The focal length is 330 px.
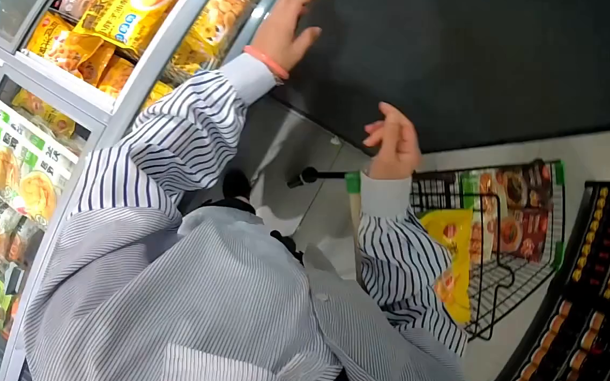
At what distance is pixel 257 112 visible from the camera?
4.614 feet

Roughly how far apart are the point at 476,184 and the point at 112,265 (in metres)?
1.160

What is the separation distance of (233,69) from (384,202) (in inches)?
9.72

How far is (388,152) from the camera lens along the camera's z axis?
1.274 feet

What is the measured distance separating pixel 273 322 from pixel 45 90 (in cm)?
60.2

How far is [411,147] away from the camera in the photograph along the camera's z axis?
1.275 feet

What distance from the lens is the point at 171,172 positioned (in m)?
0.384

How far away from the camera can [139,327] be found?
17.2 centimetres

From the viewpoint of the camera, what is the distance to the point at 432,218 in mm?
718

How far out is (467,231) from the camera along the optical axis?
0.691m

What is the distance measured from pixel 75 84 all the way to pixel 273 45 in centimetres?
40.2

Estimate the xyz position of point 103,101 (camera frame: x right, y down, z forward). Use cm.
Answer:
(-35.9, -15.9, 49.9)

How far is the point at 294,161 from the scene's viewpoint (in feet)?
4.652

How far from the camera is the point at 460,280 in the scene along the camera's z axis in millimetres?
702

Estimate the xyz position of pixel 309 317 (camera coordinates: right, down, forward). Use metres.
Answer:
(0.007, 0.104, 0.260)

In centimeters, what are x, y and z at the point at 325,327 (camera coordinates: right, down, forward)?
(2.1, 11.2, 25.7)
